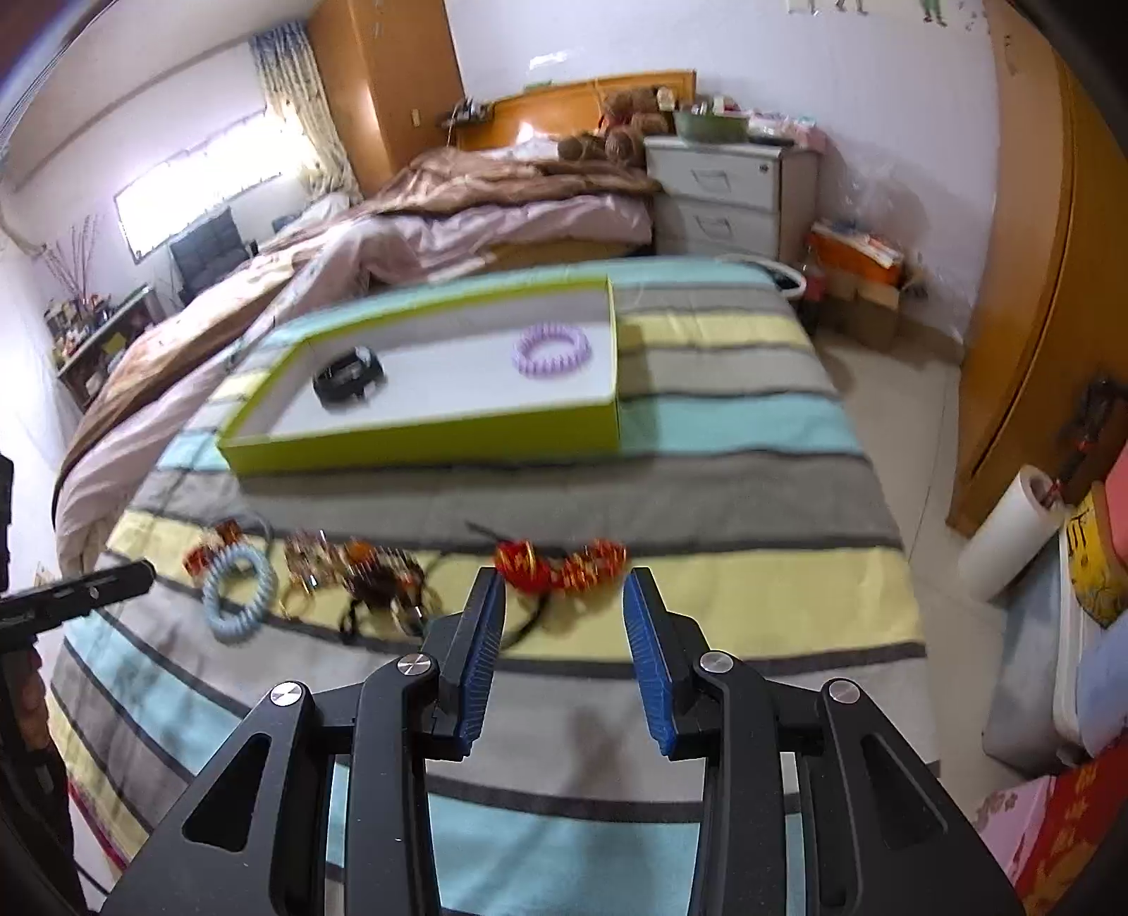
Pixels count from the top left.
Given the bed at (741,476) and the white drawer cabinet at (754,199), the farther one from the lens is the white drawer cabinet.
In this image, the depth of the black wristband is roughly 27.7 cm.
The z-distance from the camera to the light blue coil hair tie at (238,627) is 16.6 cm.
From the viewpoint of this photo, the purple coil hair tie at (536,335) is 29.2 cm away.
